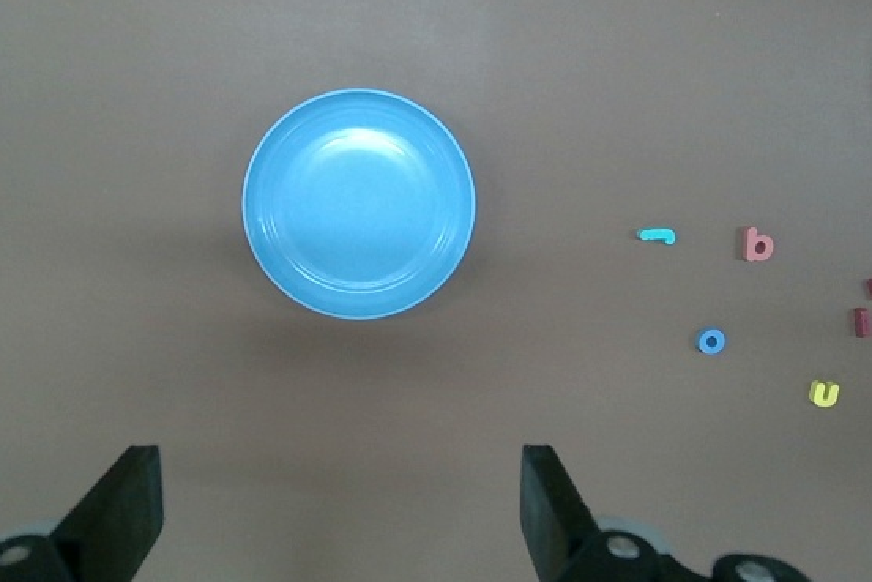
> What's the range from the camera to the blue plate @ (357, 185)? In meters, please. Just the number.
0.535
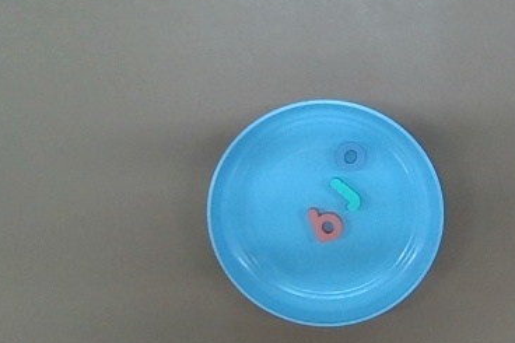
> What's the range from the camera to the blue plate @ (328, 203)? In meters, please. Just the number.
0.468
